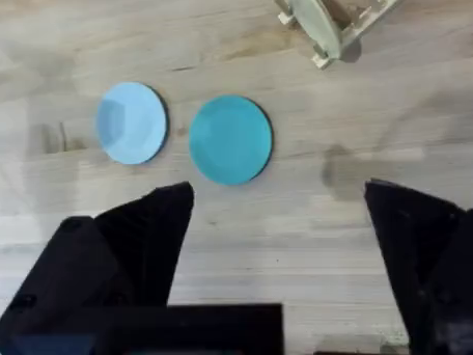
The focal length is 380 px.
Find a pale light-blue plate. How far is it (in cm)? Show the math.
Location: (132, 117)
Opposite edges: (132, 82), (132, 163)
Apparent span = 163 − 82 = 81 px
Real span ≈ 11.4 cm
Distance from the camera = focal length × real span ÷ apparent span = 380 × 11.4 ÷ 81 = 53.5 cm
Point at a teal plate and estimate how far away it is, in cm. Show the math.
Location: (231, 128)
Opposite edges: (231, 96), (231, 184)
Apparent span = 184 − 96 = 88 px
Real span ≈ 11.4 cm
Distance from the camera = focal length × real span ÷ apparent span = 380 × 11.4 ÷ 88 = 49.2 cm
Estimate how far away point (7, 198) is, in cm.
61.3
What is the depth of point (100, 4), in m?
0.543
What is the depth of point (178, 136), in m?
0.518
